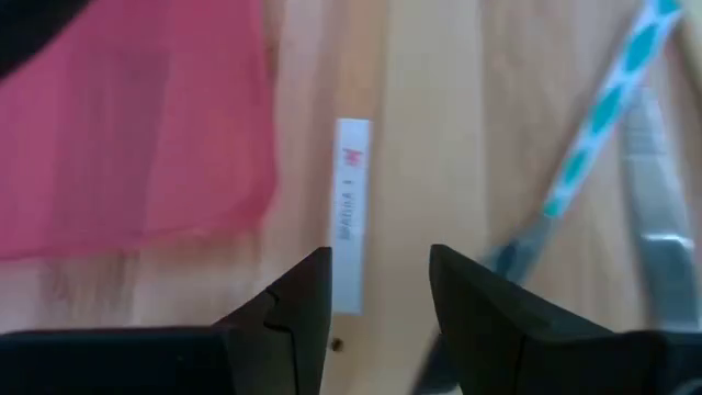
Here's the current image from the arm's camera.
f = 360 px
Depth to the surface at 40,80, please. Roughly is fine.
14 centimetres
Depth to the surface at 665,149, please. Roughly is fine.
16 centimetres
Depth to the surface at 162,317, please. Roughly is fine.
13 centimetres
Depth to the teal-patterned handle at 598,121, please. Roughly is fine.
16 centimetres
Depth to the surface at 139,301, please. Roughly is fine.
13 centimetres
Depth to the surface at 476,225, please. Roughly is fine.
14 centimetres
